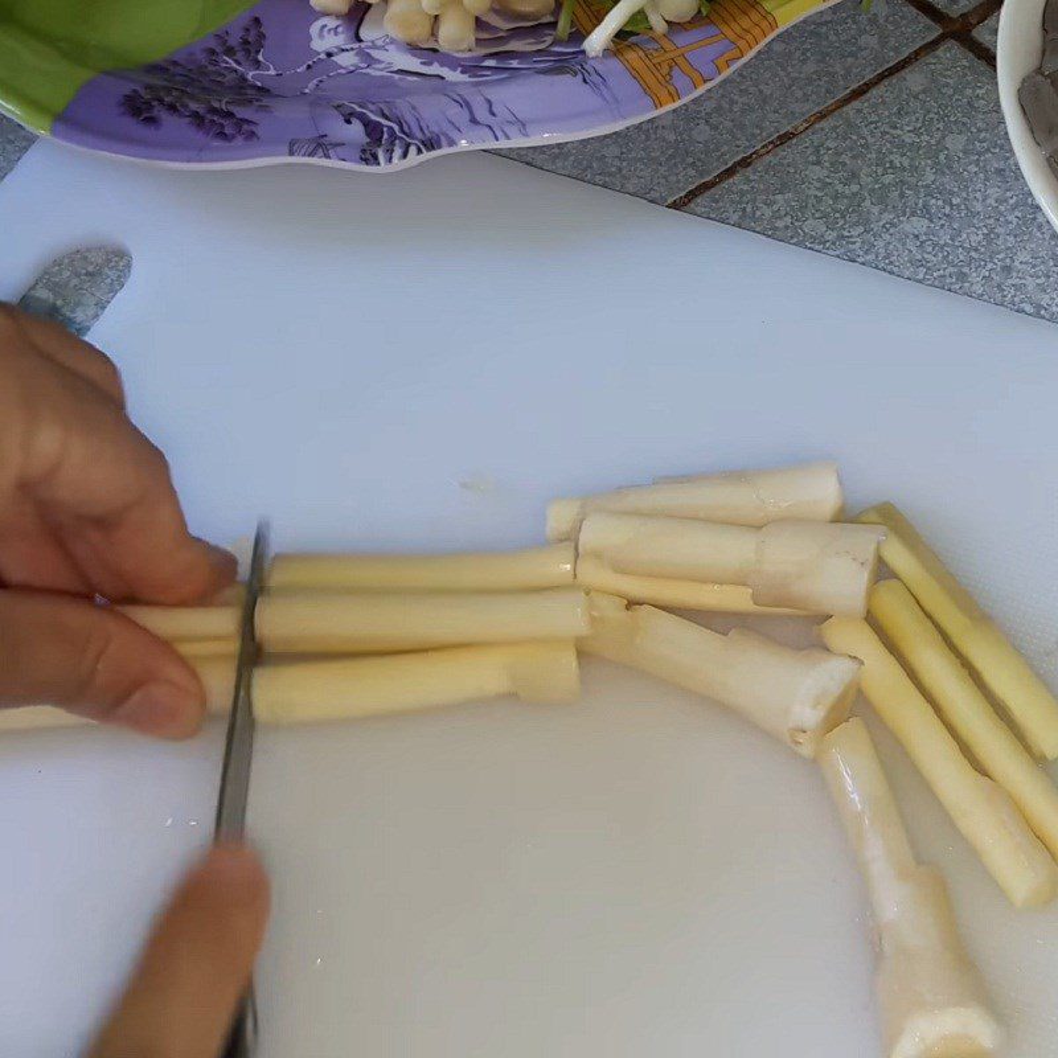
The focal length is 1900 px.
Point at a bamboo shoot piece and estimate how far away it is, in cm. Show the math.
Location: (415, 619)
Endpoints: (257, 624), (587, 614)
Apparent span = sqrt((587 - 257)^2 + (624 - 614)^2) = 330 px
Physical span ≈ 5.4 cm
Distance = focal length * physical span / apparent span = 1900 * 5.4 / 330 = 31.1 cm
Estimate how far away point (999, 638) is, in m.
0.304
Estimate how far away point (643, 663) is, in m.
0.311
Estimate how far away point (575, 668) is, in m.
0.307
